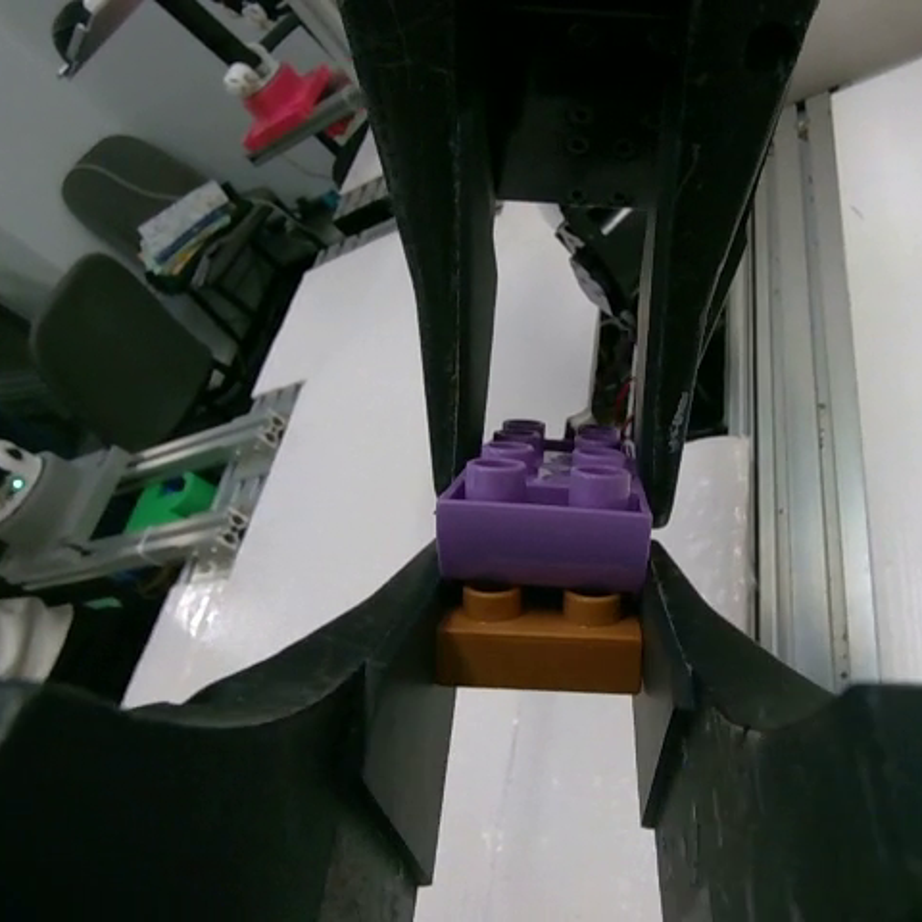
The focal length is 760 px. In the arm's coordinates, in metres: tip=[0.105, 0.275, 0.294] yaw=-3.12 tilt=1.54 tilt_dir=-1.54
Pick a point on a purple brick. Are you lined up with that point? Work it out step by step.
Purple brick: pixel (548, 519)
Going straight down, the gripper lands at: (859, 833)
Gap right in the image ≈ 0.019 m, after correcting for the viewing angle (in raw pixels, the point is left of the landing spot)
Gap up in the image ≈ -0.015 m, after correcting for the viewing angle (in raw pixels, the point is above the landing spot)
Image right, in the arm's axes = (cos(yaw), sin(yaw)) = (cos(-3.12), sin(-3.12)) = (-1.000, -0.022)
Image up, in the arm's axes = (-sin(yaw), cos(yaw)) = (0.022, -1.000)
Move = gap right · image right + gap up · image up = 0.019 · (-1.000, -0.022) + (-0.015) · (0.022, -1.000) = (-0.019, 0.015) m
New position = tip + move = (0.105, 0.275) + (-0.019, 0.015) = (0.086, 0.290) m
Distance to move = √((-0.019)² + 0.015²) = 0.024 m
Lined up (within 0.02 m)? 0.024 ≥ 0.02, so no
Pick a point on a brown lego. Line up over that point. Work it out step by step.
Brown lego: pixel (582, 648)
Going straight down, the gripper lands at: (859, 833)
Gap right in the image ≈ 0.016 m, after correcting for the viewing angle (in raw pixels, the point is left of the landing spot)
Gap up in the image ≈ -0.030 m, after correcting for the viewing angle (in raw pixels, the point is above the landing spot)
Image right, in the arm's axes = (cos(yaw), sin(yaw)) = (cos(-3.12), sin(-3.12)) = (-1.000, -0.022)
Image up, in the arm's axes = (-sin(yaw), cos(yaw)) = (0.022, -1.000)
Move = gap right · image right + gap up · image up = 0.016 · (-1.000, -0.022) + (-0.030) · (0.022, -1.000) = (-0.017, 0.030) m
New position = tip + move = (0.105, 0.275) + (-0.017, 0.030) = (0.088, 0.305) m
Distance to move = √((-0.017)² + 0.030²) = 0.034 m
Already lined up (within 0.02 m)? 0.034 ≥ 0.02, so no
